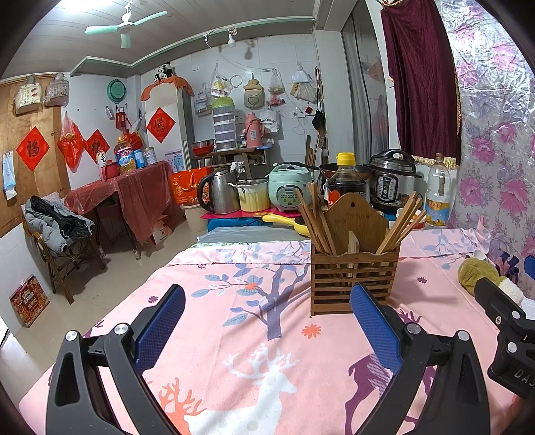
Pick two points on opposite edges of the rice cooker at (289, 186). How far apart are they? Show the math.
Actual size ~ 23.8 cm
Opposite edges: (285, 210), (295, 161)
Size in the image = sqrt((295 - 285)**2 + (210 - 161)**2) = 50 px
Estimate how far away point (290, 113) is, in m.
2.11
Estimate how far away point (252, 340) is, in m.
0.28
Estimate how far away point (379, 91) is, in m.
1.72
